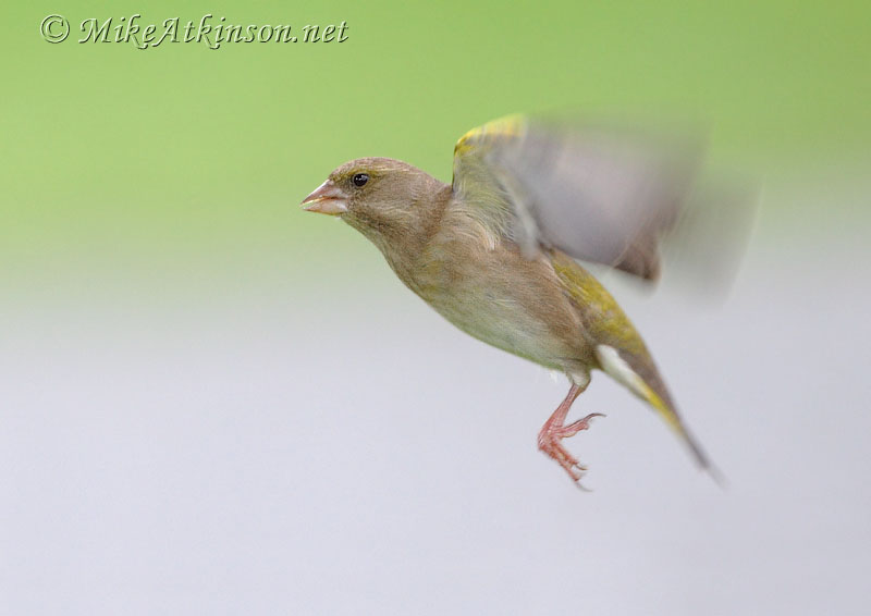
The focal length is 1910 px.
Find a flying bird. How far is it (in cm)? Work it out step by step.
Pixel: (531, 246)
Edge pixels: (362, 158), (711, 468)
Size in the image = √((711 - 362)² + (468 - 158)²) = 467 px
Actual size ≈ 13.6 cm
Depth = focal length × actual size / size in the image = 1910 × 13.6 / 467 = 55.6 cm
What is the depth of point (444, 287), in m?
0.56
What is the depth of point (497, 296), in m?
0.56
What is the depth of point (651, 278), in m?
0.56
